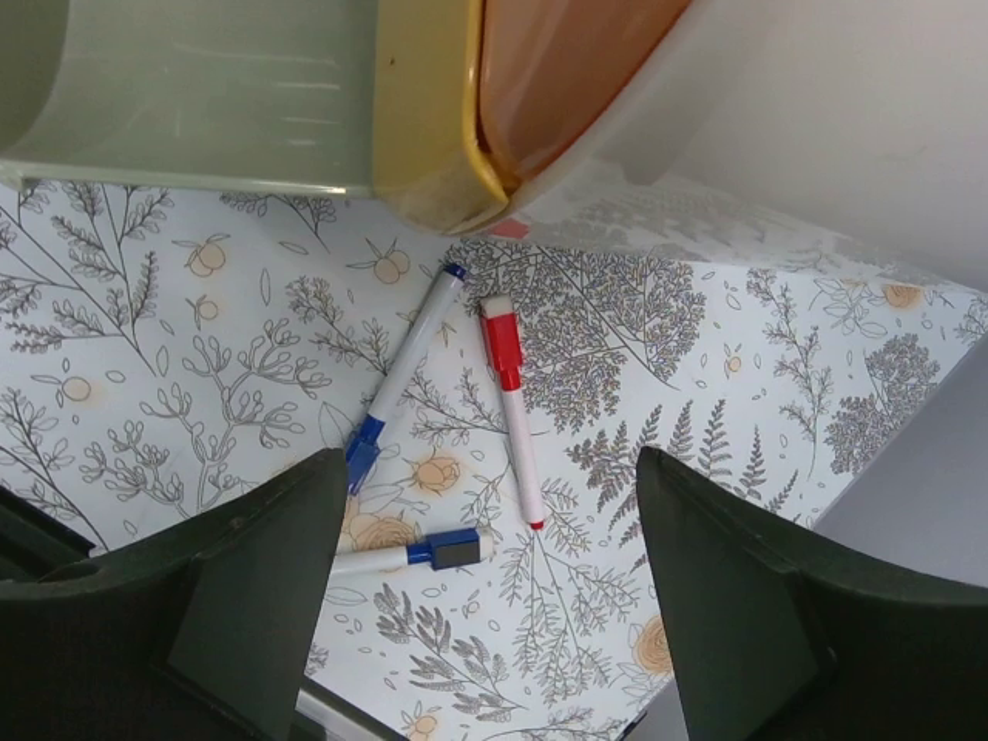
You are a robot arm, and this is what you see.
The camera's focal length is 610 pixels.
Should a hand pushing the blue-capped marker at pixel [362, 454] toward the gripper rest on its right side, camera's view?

no

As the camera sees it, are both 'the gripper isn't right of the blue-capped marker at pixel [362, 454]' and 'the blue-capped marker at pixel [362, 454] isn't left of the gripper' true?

no

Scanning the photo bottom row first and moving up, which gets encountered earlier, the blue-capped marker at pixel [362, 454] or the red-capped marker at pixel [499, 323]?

the blue-capped marker

